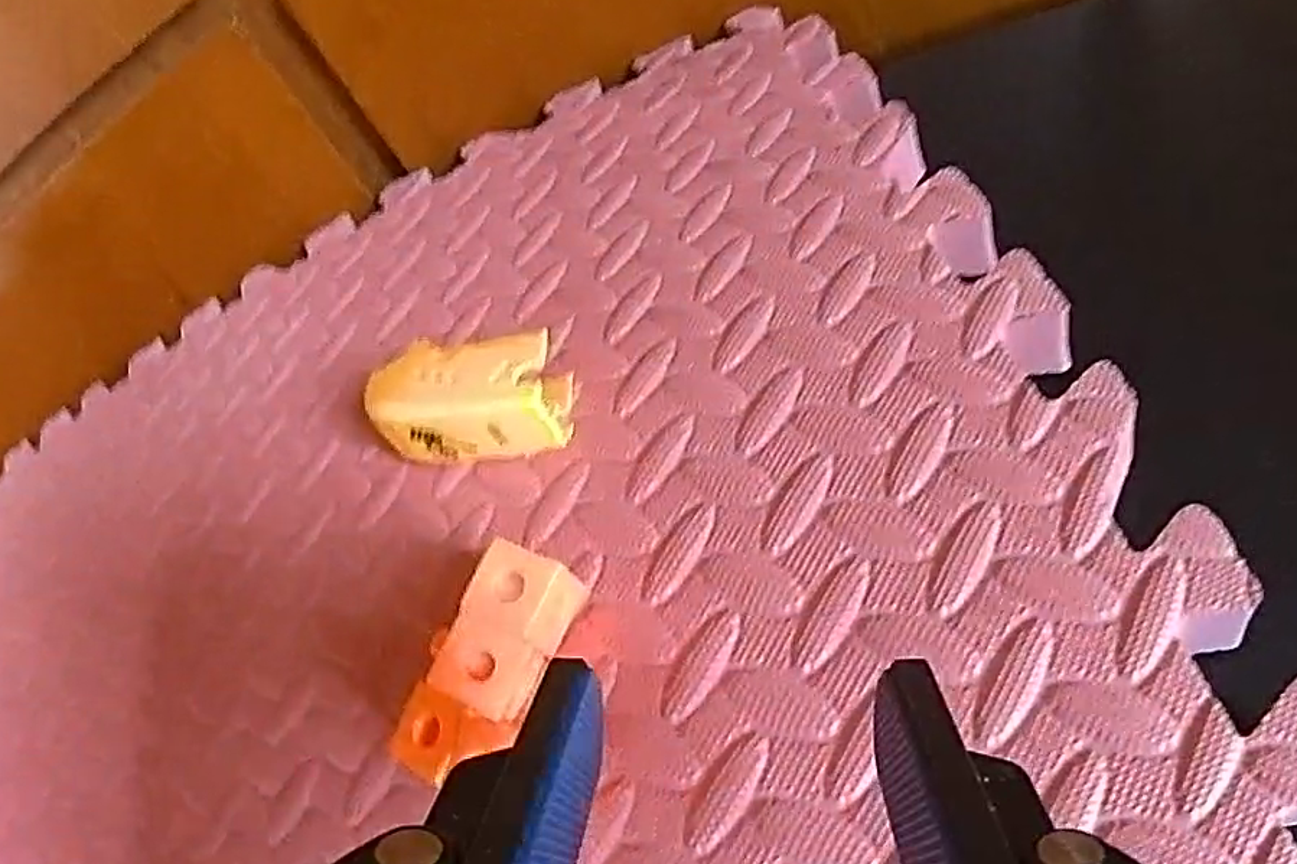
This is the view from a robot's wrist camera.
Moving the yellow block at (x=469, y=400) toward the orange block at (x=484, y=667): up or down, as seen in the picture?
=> down
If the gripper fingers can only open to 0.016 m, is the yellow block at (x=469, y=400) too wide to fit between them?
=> yep
